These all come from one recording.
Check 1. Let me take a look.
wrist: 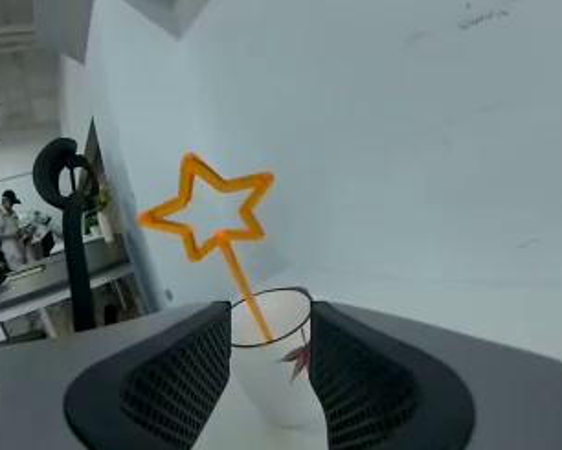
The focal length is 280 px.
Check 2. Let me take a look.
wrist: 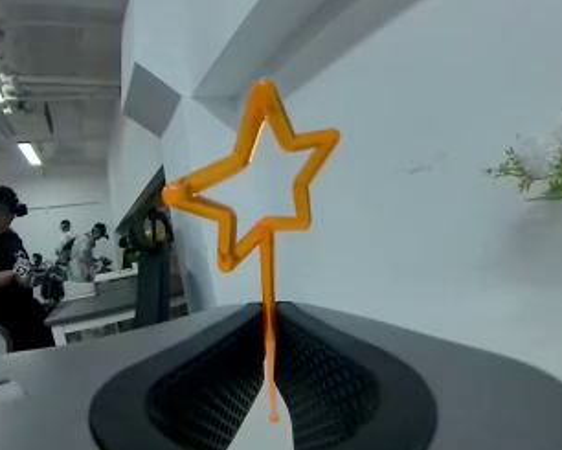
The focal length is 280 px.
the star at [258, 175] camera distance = 88 centimeters
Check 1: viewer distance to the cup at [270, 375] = 19 centimeters
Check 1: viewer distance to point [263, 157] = 49 centimeters
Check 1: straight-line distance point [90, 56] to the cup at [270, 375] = 87 centimeters
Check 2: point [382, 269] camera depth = 57 centimeters
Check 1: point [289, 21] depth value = 34 centimeters
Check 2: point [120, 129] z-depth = 288 centimeters
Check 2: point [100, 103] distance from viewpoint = 318 centimeters
